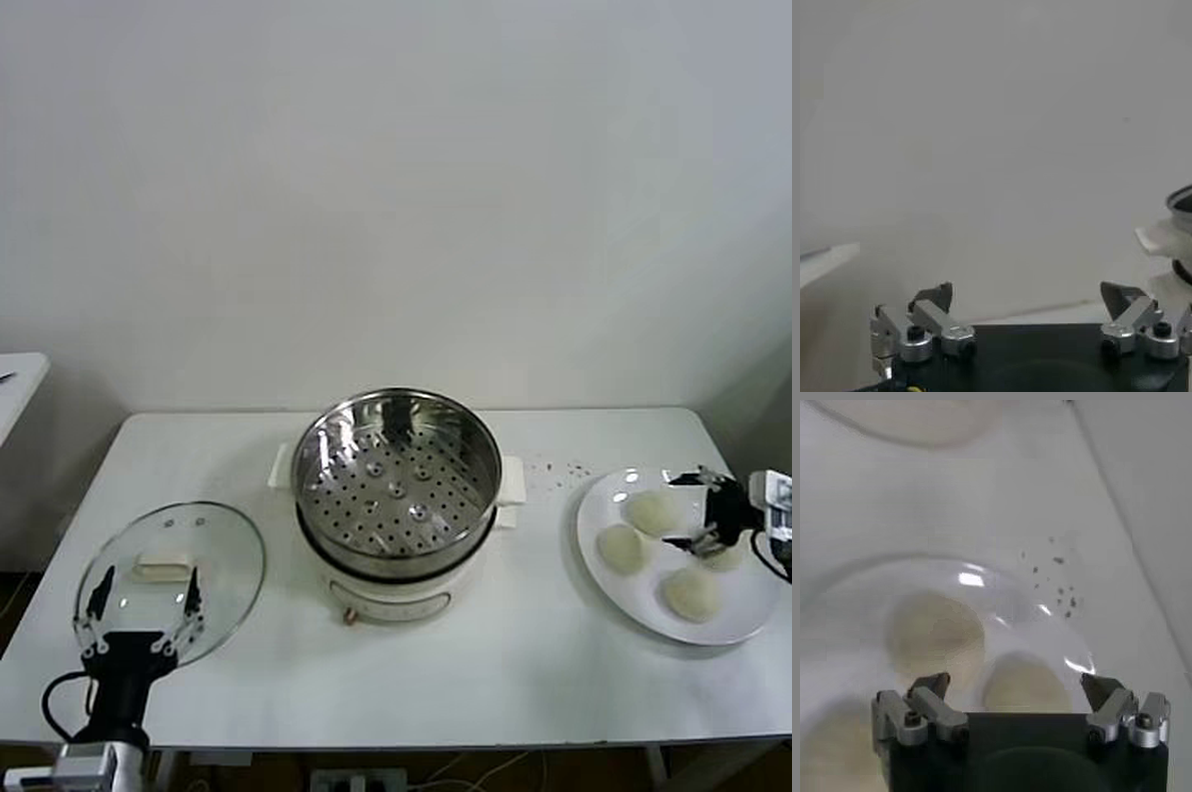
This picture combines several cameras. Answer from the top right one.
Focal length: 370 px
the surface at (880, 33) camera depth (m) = 0.710
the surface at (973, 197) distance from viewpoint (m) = 0.716
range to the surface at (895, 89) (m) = 0.716
